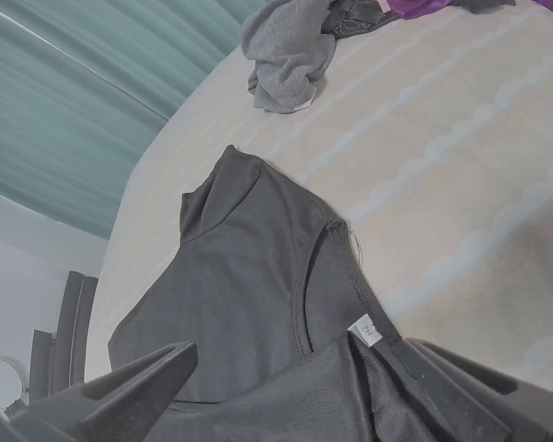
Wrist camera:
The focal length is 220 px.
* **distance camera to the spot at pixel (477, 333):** 9.0 cm
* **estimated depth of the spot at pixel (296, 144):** 26.4 cm
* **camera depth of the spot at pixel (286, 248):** 20.3 cm
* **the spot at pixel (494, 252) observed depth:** 9.9 cm
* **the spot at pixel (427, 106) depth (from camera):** 16.8 cm
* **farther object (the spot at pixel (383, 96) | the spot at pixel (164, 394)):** The spot at pixel (383, 96)
